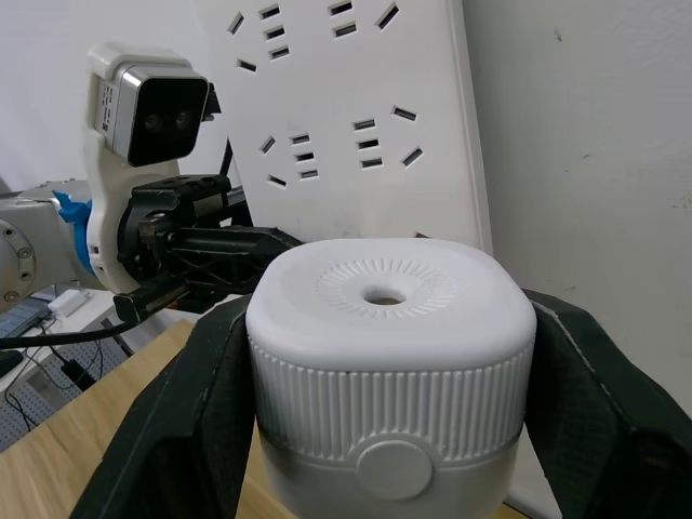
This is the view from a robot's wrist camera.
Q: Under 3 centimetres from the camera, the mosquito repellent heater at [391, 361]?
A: No.
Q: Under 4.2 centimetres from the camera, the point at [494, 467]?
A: No.
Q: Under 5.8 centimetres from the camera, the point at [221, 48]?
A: No.
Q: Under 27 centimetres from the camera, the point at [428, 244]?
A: Yes.
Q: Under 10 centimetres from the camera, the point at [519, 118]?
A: No.
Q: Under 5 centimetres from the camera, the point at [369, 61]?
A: No.
